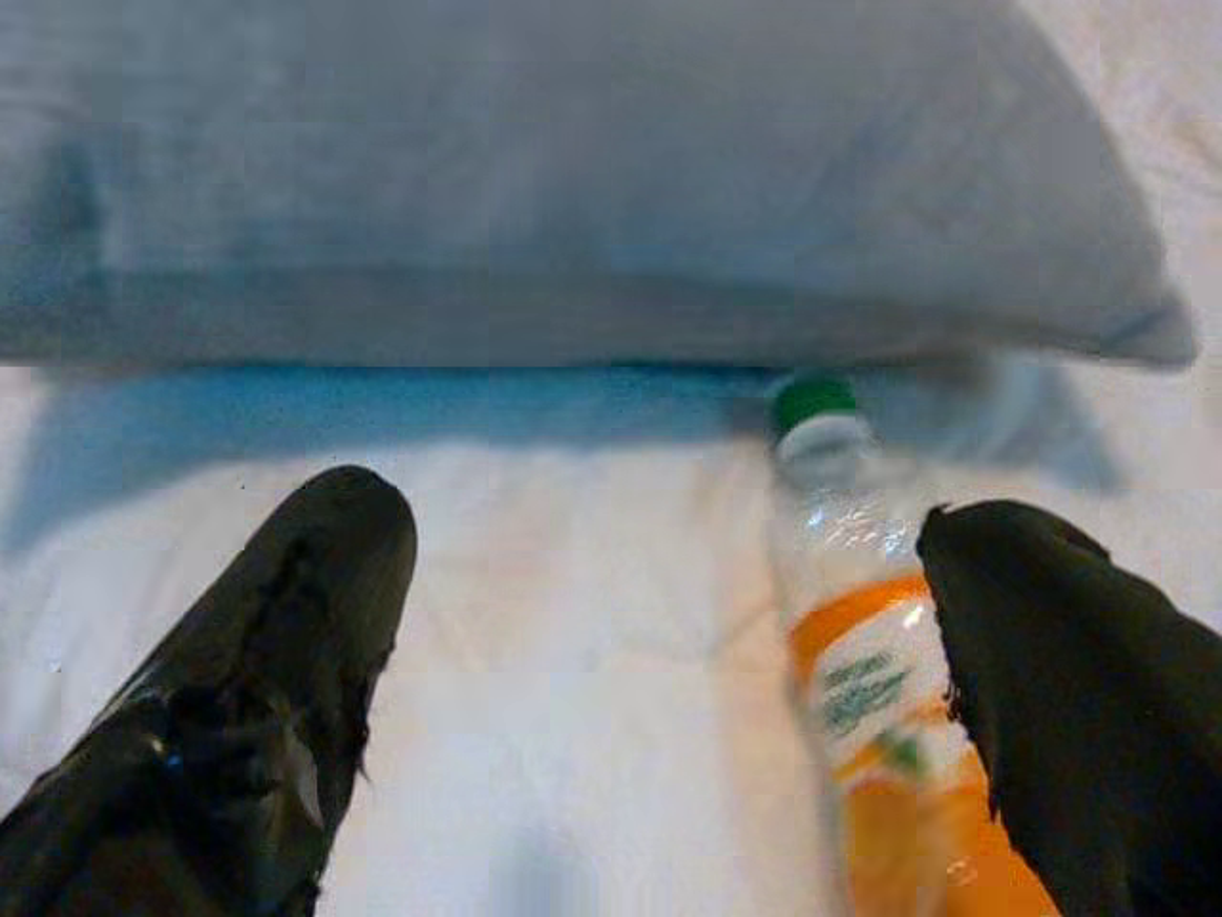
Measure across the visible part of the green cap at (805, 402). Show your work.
Actual span ≈ 2.8 cm
Endpoints: (775, 413), (849, 388)
Span in the image = √((849 − 775)² + (413 − 388)²) = 78 px
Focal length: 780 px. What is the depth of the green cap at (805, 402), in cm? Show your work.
Depth = focal length × actual span / span in the image = 780 × 2.8 / 78 = 28.0 cm
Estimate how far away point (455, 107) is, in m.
0.206
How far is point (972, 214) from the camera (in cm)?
22.4
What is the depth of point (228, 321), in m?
0.234
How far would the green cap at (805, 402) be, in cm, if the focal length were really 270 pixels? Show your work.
Depth = focal length × actual span / span in the image = 270 × 2.8 / 78 = 9.7 cm
